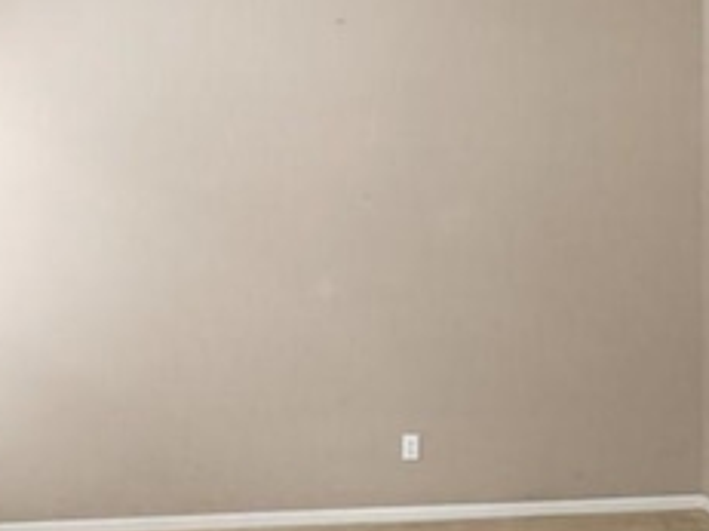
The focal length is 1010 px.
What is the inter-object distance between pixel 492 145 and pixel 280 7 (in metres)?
1.13

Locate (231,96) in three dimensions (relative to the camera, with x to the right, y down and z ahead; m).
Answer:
(-0.51, -0.75, 4.75)

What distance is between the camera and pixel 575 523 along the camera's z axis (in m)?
4.44

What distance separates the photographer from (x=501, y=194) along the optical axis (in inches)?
186

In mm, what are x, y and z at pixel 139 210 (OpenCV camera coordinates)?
(-904, -231, 4712)

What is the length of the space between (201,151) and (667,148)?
2158 millimetres

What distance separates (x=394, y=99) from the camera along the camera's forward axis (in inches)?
187

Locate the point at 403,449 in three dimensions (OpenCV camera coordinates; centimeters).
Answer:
(24, 85, 465)

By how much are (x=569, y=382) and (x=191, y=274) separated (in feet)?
5.85

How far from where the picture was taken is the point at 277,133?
15.6 feet

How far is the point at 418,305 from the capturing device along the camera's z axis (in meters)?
4.69

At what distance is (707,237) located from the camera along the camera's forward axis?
4605mm

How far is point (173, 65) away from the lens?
4.75m

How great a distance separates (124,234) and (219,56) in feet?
2.94

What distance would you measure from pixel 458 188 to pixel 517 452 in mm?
1266

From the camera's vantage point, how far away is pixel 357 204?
15.5ft

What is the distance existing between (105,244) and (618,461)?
252 centimetres

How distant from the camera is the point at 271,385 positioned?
468 centimetres
